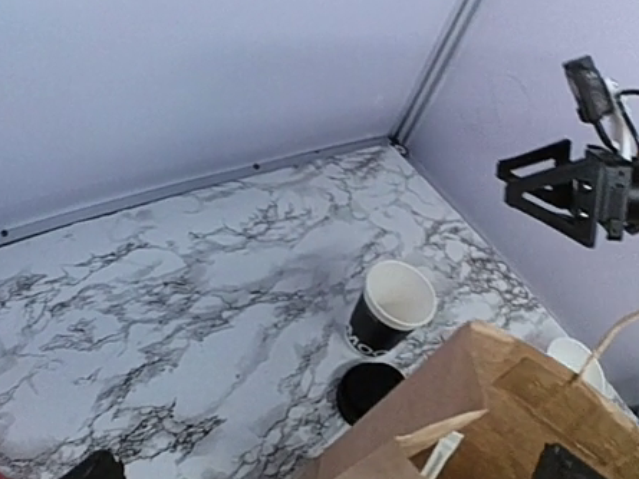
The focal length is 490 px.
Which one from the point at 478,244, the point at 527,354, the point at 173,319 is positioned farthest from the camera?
the point at 478,244

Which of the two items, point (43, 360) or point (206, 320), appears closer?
point (43, 360)

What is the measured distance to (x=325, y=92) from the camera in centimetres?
76.9

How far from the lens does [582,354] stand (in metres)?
0.657

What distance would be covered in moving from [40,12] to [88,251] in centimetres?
30.1

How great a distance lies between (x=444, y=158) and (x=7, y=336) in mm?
817

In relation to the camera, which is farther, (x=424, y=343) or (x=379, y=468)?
(x=424, y=343)

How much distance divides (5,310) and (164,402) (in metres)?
0.220

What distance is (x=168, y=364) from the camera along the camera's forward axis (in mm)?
514

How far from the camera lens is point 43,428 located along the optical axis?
0.418 metres

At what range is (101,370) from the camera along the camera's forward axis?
48.2cm

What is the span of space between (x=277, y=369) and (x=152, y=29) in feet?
1.379

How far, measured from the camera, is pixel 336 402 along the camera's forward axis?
54.9 cm

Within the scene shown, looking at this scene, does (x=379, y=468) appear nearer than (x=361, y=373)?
Yes

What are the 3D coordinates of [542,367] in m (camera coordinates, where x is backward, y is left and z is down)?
(-0.279, -0.141, 0.082)

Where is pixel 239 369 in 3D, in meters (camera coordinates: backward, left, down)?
(-0.540, 0.092, 0.149)

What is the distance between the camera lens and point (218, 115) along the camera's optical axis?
66.7 cm

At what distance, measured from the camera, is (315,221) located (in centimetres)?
73.6

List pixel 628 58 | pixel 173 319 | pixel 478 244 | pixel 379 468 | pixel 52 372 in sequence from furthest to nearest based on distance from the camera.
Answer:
1. pixel 478 244
2. pixel 628 58
3. pixel 173 319
4. pixel 52 372
5. pixel 379 468

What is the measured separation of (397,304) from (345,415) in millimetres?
141

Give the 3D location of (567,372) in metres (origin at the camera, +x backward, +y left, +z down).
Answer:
(-0.273, -0.157, 0.085)

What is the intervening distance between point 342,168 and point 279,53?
26.0 centimetres

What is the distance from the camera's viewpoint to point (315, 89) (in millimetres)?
747
